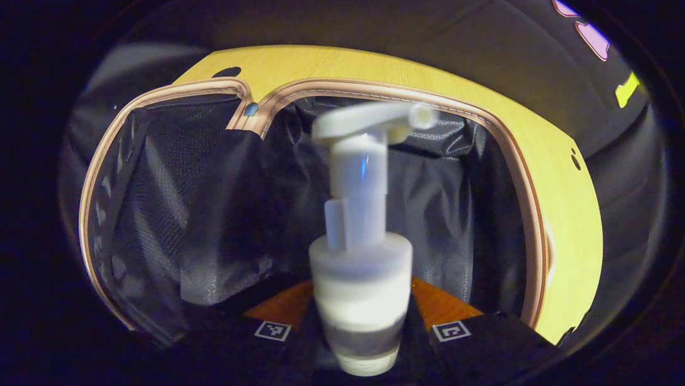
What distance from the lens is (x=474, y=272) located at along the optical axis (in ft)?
0.478

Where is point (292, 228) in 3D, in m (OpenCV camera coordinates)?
(-0.040, 0.032, 0.158)

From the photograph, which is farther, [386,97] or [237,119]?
[386,97]

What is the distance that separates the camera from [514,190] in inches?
4.84

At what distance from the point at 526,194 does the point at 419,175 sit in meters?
0.103

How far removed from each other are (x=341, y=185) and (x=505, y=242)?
146 millimetres

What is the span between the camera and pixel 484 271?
136mm

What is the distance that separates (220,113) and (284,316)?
0.176 m

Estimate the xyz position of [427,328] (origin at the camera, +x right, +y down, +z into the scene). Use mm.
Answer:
(35, 69, 66)

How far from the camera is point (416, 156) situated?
190 mm

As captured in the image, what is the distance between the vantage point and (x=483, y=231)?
15.0 centimetres

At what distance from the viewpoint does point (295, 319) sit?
79mm

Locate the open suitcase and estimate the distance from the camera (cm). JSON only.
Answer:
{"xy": [402, 195], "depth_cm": 17.6}

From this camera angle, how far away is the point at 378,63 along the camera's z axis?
0.282 m

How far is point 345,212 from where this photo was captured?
0.082m

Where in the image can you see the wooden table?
[567, 221]

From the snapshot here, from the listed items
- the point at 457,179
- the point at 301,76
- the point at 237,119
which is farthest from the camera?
the point at 301,76

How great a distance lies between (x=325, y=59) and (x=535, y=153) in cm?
42.7

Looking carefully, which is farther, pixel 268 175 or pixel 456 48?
pixel 456 48
